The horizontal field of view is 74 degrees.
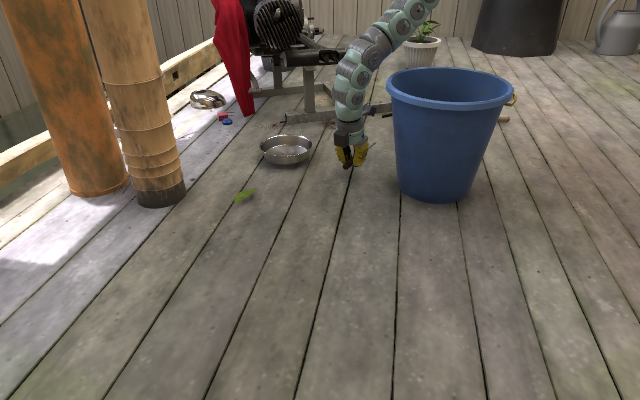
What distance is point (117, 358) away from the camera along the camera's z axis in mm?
655

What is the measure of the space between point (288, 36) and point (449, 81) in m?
0.521

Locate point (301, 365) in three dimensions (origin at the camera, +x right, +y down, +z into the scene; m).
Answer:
(-0.028, 0.250, 0.642)

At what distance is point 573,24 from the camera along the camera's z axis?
247.0 centimetres

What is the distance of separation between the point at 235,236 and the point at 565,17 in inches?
98.34

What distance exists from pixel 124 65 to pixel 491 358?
84.4 centimetres

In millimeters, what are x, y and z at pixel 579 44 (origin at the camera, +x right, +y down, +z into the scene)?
(1475, -884, 2414)

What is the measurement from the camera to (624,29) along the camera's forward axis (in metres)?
2.110

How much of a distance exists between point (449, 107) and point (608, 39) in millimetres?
1897

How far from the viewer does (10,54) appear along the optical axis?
248.1cm

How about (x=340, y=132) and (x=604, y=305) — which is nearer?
(x=604, y=305)

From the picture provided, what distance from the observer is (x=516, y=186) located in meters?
1.082

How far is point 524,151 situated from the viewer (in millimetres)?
1253

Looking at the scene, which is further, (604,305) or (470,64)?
(470,64)

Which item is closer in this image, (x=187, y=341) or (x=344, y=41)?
(x=187, y=341)

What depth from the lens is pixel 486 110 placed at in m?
0.861

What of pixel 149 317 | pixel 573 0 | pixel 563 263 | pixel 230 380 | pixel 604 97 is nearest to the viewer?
pixel 230 380

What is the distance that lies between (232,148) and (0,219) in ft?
1.971

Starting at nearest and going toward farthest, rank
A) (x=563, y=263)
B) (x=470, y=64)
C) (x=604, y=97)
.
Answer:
(x=563, y=263) → (x=604, y=97) → (x=470, y=64)

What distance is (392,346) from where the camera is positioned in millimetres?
668

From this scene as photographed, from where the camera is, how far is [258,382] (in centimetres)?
61.7

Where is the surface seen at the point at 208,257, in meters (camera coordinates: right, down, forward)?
(-0.225, 0.116, 0.858)

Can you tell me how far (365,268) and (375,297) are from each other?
78 mm
